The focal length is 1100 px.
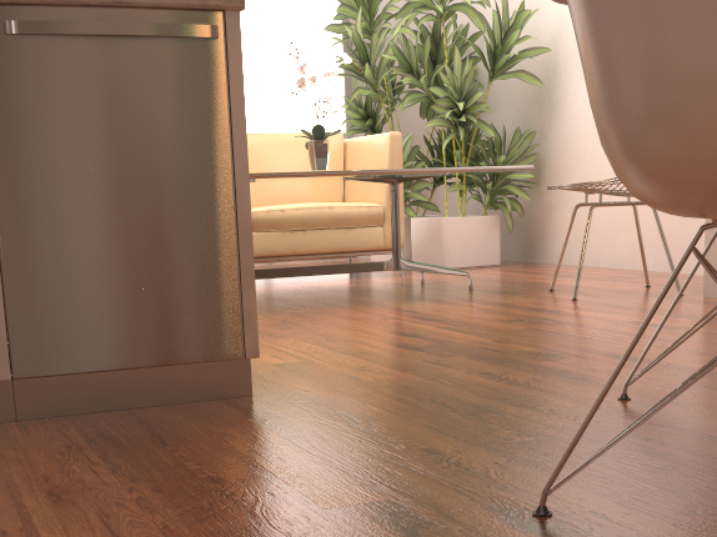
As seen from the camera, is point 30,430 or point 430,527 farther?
point 30,430

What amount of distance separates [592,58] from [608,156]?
0.13 m

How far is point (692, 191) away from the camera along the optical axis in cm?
126

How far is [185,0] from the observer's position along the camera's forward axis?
8.10 ft

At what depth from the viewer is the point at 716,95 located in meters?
1.18

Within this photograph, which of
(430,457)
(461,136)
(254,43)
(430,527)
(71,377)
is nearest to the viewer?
(430,527)

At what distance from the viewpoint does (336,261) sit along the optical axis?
8.01 meters

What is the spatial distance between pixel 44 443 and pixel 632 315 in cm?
242

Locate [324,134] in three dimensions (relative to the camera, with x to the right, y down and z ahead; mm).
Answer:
(-155, -599, 5127)

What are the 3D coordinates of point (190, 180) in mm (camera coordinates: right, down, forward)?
(-371, -191, 2490)

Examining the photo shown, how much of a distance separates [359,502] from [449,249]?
510cm

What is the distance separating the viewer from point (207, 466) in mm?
1894

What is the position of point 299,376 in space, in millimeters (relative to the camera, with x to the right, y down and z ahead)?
(-154, 280, 2849)

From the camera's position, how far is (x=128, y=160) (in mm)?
2435

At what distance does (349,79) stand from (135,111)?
5773 mm

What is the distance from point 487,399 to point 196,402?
26.3 inches

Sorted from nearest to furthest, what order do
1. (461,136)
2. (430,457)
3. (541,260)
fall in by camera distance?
1. (430,457)
2. (461,136)
3. (541,260)

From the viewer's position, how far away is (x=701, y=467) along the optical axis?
1.76 meters

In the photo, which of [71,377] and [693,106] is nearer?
[693,106]

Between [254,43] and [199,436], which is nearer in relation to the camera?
[199,436]

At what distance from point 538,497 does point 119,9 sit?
55.9 inches

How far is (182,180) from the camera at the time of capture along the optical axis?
2484 mm

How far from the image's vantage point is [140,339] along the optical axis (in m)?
2.46
